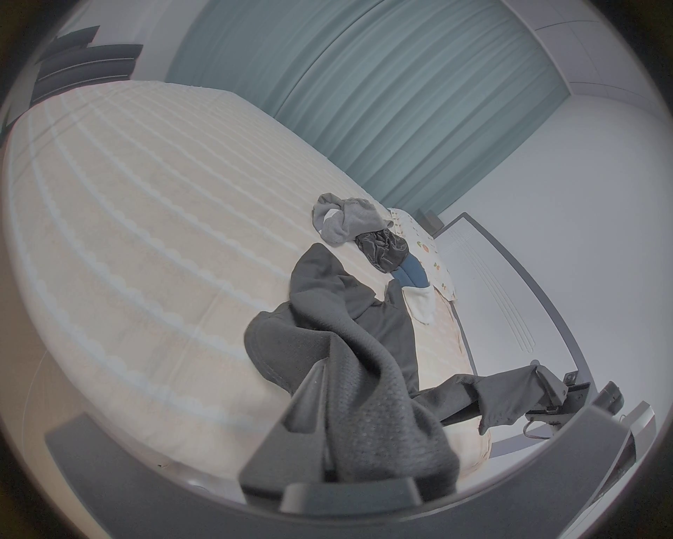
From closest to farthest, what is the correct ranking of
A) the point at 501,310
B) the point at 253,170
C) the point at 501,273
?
the point at 253,170 < the point at 501,310 < the point at 501,273

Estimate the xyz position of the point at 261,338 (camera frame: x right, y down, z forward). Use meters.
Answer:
(-0.082, 0.076, 0.186)

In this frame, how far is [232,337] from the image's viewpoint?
195 millimetres

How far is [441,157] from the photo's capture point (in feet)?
4.12

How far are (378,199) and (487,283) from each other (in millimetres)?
1133

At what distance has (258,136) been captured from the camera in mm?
617

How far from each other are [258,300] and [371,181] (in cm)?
153.0

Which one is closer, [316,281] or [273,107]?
[316,281]

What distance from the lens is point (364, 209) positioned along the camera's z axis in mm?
506

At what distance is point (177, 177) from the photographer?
0.26 meters

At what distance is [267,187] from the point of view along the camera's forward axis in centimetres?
43.1

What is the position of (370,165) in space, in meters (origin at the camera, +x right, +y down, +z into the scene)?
(0.292, -0.877, 1.391)

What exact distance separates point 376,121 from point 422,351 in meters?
1.57

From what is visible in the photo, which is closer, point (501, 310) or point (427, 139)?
point (501, 310)

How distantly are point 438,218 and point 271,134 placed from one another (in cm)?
153.5

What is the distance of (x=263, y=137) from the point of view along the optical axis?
642 millimetres

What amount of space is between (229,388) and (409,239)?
936 mm

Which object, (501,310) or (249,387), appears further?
(501,310)

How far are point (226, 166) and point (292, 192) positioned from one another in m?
0.19

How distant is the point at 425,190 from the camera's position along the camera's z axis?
147.8cm

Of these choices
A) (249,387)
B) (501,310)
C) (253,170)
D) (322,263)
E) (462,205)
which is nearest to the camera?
(249,387)

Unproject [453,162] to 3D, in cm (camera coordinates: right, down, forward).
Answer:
(102.6, -92.9, 126.6)

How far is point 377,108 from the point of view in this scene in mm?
1106
